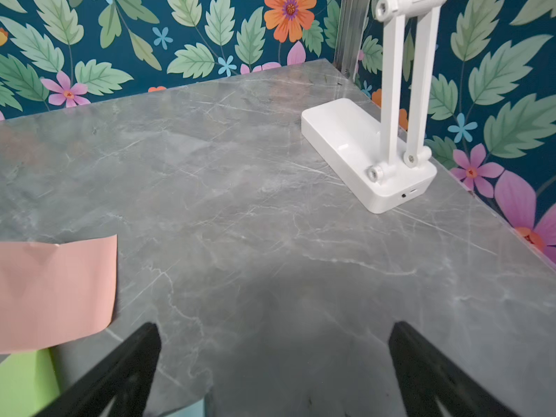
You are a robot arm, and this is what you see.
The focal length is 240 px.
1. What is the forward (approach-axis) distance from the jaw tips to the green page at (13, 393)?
About 1.6 centimetres
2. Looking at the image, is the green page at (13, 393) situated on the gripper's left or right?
Left
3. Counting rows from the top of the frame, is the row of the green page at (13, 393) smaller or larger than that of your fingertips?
Larger
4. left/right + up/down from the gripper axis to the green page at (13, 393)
Left: 15.5 centimetres, down: 7.3 centimetres
